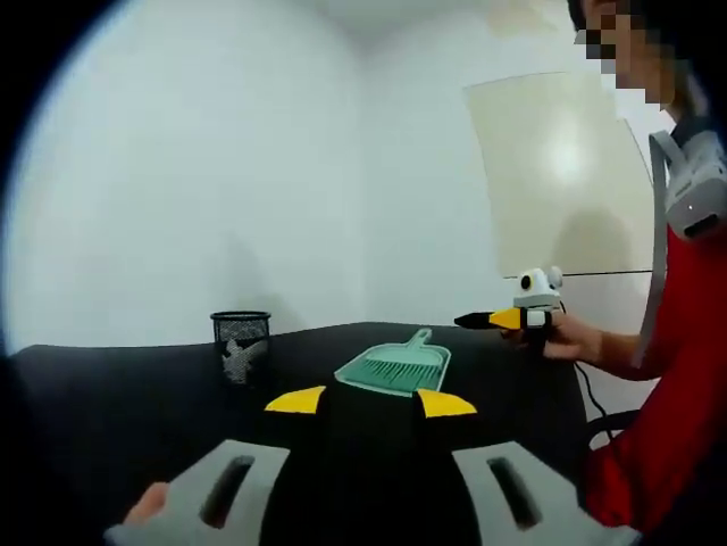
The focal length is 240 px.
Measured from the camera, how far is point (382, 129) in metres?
0.916

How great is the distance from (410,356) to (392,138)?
889 millimetres

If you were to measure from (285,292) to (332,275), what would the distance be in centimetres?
20.0

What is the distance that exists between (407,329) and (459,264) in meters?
0.262

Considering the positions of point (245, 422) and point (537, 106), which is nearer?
point (245, 422)

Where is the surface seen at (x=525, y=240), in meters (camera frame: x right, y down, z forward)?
(0.445, -0.116, 0.586)

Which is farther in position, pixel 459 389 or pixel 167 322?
pixel 167 322

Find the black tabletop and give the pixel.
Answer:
[114,410]

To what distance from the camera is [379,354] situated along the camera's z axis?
0.375 m

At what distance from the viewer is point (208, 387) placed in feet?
0.775

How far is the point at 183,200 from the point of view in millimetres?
435

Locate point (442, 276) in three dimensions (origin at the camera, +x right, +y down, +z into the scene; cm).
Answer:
(23.0, -1.3, 76.0)

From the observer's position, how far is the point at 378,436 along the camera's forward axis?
6.79 inches

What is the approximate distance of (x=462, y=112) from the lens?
67.7cm

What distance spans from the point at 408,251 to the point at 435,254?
4.20 inches

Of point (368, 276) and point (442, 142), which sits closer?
point (442, 142)

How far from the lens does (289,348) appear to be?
1.618 ft

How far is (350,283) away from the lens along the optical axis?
0.911 metres
